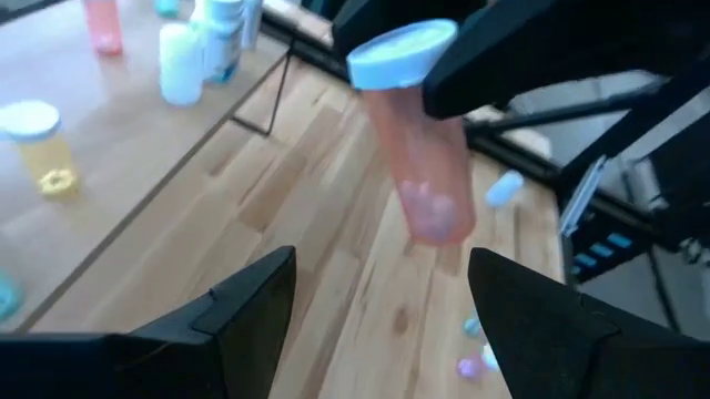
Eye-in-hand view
Who's closer to the camera, pixel (261, 137) or the white cap at (404, 53)?
the white cap at (404, 53)
I'd like the distance from the camera to pixel (186, 195).
435 millimeters
Judging by depth only, is pixel (211, 26) nearer to the viewer than pixel (191, 203)?
yep
